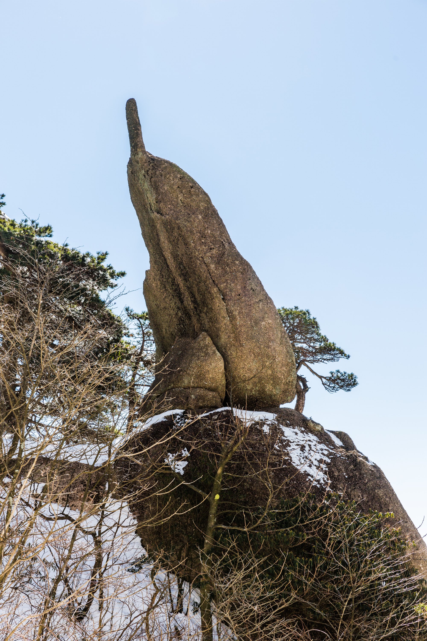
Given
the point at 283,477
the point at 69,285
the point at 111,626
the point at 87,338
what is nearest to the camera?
the point at 111,626

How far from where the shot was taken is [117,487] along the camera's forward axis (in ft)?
21.3

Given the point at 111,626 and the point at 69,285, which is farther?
the point at 69,285

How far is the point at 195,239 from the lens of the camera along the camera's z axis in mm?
11500

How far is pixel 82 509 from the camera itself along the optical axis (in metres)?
6.07

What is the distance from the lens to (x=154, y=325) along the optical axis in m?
12.8

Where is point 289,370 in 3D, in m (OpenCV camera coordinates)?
(1.85, 1.22, 11.24)

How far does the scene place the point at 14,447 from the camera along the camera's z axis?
747 centimetres

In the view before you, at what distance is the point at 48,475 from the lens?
18.5 ft

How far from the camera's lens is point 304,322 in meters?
16.0

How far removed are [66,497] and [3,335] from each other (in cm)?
355

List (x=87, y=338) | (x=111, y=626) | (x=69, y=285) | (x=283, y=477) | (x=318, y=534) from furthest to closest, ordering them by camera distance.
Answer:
(x=69, y=285), (x=87, y=338), (x=283, y=477), (x=318, y=534), (x=111, y=626)

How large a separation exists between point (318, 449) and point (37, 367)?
6.05 meters

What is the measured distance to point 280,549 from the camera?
7.18 m

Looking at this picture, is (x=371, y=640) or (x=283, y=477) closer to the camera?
(x=371, y=640)

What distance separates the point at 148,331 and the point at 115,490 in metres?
9.38

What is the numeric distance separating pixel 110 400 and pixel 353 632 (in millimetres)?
4797

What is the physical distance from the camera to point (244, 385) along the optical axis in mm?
10930

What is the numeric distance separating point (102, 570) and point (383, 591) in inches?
169

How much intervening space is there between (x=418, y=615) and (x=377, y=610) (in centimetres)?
56

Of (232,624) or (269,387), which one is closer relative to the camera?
(232,624)

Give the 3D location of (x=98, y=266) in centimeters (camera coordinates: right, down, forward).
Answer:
(-344, -161, 1377)

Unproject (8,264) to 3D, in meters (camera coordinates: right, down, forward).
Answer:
(-4.91, -1.34, 11.02)
